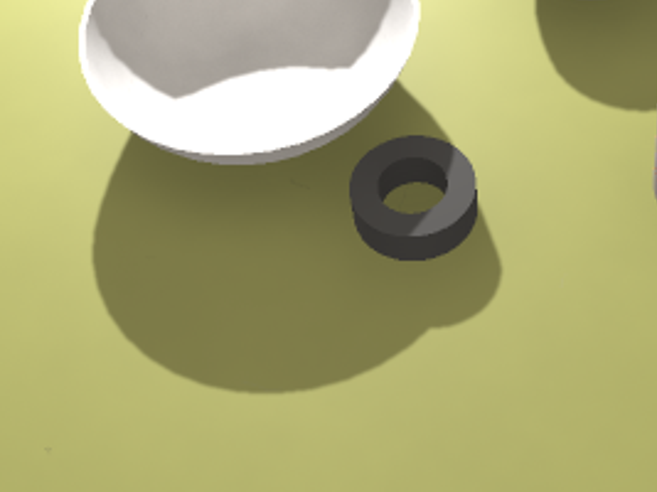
The point at [520, 266] is at a depth of 719 mm.
The point at [621, 1] is at a depth of 805 mm.
The bowl at [249, 30] is at a depth of 816 mm.
The point at [89, 193] is at a depth of 773 mm.
The point at [284, 426] is at a depth of 686 mm.
The point at [156, 30] is at a depth of 805 mm.
